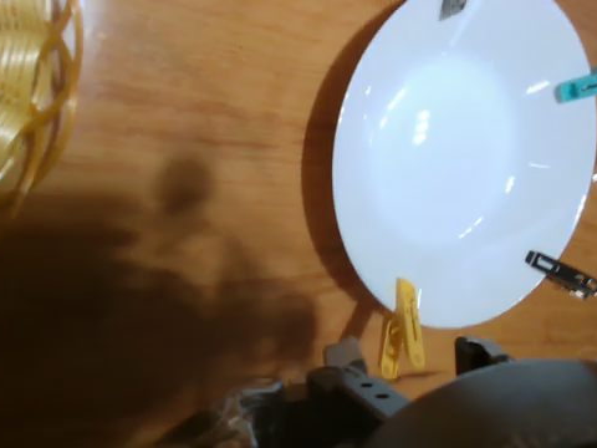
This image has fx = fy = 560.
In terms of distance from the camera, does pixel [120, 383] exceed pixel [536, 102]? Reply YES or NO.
NO
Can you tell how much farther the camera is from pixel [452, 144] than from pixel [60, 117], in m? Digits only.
0.098
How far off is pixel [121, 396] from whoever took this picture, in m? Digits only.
0.291
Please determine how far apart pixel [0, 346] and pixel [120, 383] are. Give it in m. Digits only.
0.059
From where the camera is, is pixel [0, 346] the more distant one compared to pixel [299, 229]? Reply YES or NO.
NO
